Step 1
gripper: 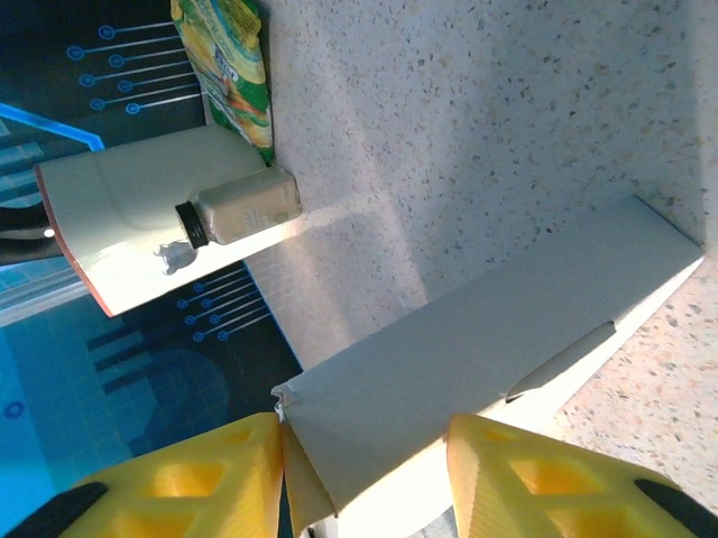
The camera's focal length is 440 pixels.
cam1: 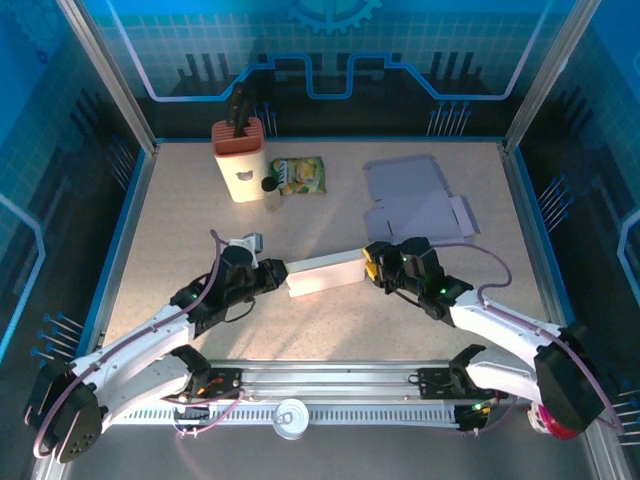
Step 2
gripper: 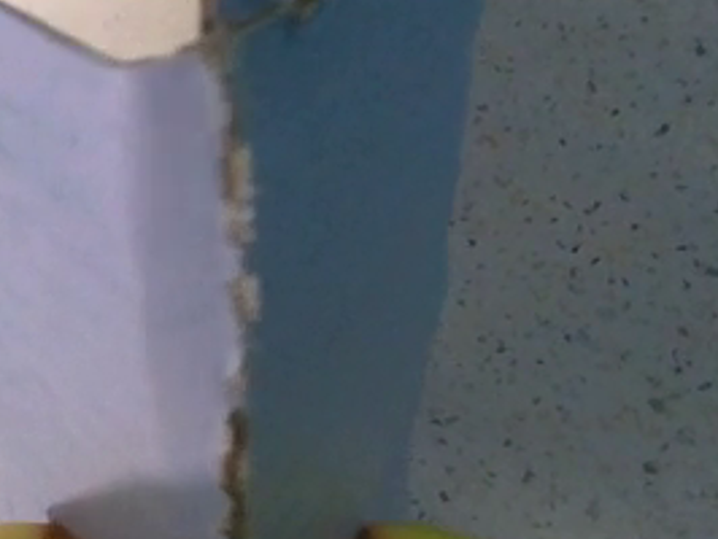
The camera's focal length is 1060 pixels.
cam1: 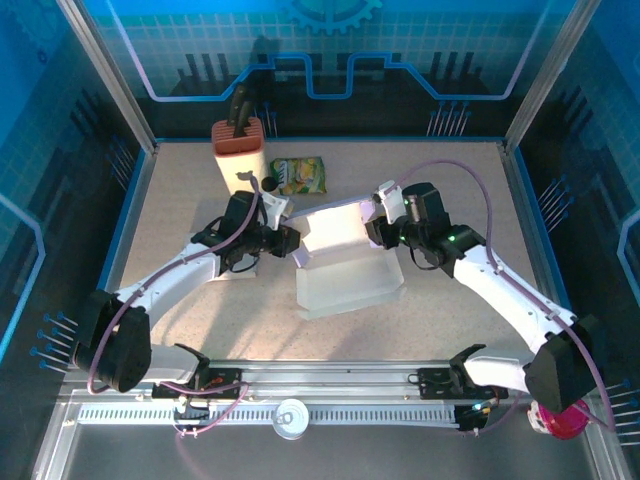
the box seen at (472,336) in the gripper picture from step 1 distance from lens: 110 mm
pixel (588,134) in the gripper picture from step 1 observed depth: 147 mm
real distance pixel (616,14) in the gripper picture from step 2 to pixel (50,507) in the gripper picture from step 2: 299 mm
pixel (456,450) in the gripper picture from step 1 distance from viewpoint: 86 mm
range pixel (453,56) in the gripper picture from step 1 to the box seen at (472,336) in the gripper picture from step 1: 130 mm
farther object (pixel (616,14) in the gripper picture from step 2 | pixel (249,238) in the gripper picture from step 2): pixel (616,14) in the gripper picture from step 2
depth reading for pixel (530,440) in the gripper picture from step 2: 300 mm
